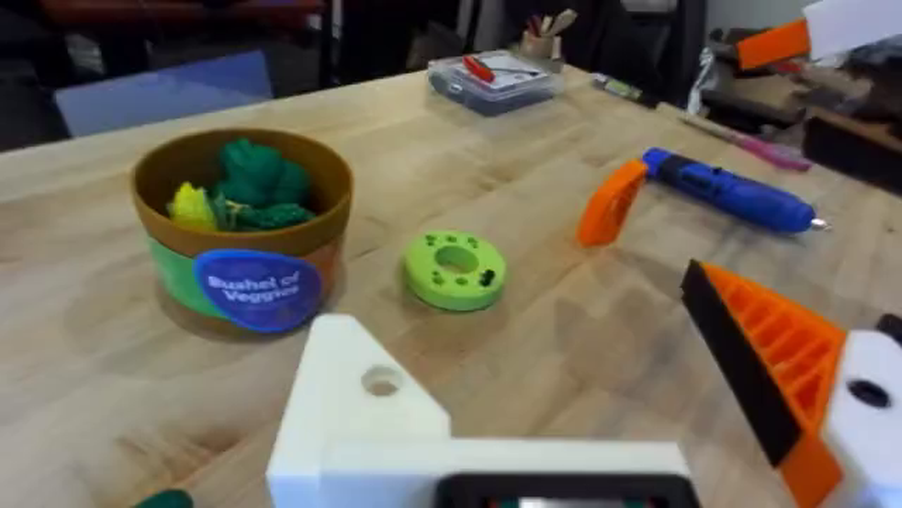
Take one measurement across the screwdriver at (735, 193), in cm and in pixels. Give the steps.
True size: about 4.3 cm
Endpoints: (729, 212), (741, 177)
Size in pixels = sqrt((741 - 729)^2 + (212 - 177)^2) = 37 px
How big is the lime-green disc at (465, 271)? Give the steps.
True size: about 8.4 cm
Endpoints: (405, 271), (505, 271)
Size in pixels = 505 - 405 = 100 px
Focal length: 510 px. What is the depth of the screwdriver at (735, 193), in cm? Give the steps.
Depth = focal length * true size / size in pixels = 510 * 4.3 / 37 = 59.3 cm
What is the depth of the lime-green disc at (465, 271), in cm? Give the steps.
Depth = focal length * true size / size in pixels = 510 * 8.4 / 100 = 42.8 cm
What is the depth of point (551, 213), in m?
0.560
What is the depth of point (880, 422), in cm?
10.0
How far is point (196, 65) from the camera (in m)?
1.475
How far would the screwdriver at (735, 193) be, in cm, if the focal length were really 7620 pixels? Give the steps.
Depth = focal length * true size / size in pixels = 7620 * 4.3 / 37 = 885.6 cm
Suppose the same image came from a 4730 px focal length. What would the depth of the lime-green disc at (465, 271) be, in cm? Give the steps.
Depth = focal length * true size / size in pixels = 4730 * 8.4 / 100 = 397.3 cm
